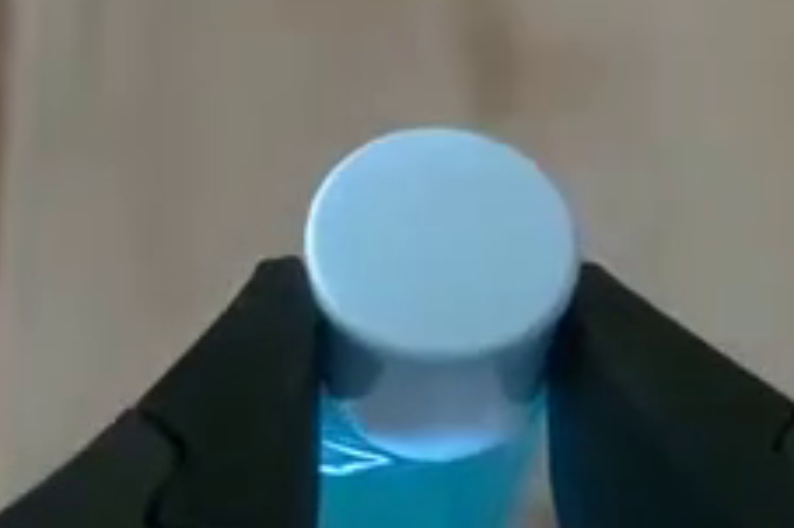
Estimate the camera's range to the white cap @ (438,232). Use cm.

9.6 cm.

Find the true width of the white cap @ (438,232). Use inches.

0.8 in.

